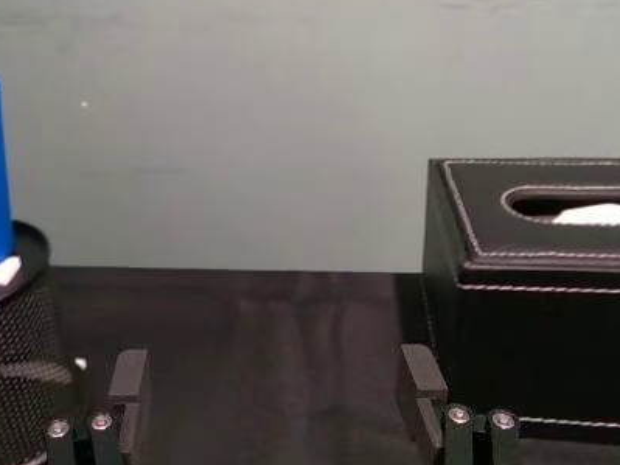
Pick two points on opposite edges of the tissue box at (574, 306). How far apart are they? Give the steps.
Real span ≈ 15.2 cm
Opposite edges: (574, 160), (574, 437)
Span in pixels = 437 − 160 = 277 px
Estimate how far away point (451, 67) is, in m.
0.66
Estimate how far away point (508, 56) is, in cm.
65.3
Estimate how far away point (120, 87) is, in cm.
72.2
